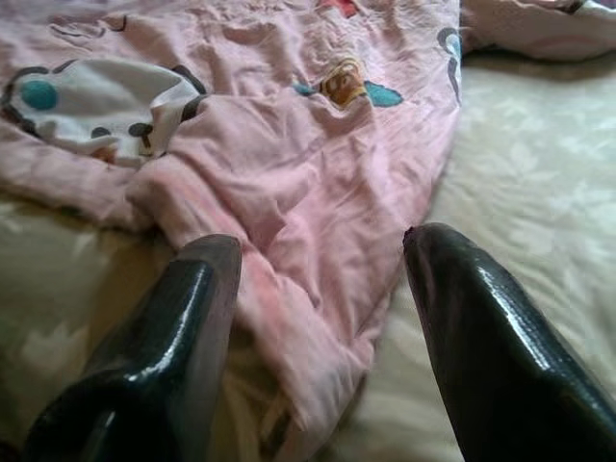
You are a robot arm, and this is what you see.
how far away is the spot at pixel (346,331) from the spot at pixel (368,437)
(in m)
0.054 m.
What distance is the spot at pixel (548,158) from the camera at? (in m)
0.372 m.
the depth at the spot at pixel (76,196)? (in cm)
28.8 cm.
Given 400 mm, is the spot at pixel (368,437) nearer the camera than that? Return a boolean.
True
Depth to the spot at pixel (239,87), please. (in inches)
15.5 in.
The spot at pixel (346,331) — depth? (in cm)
20.7 cm.
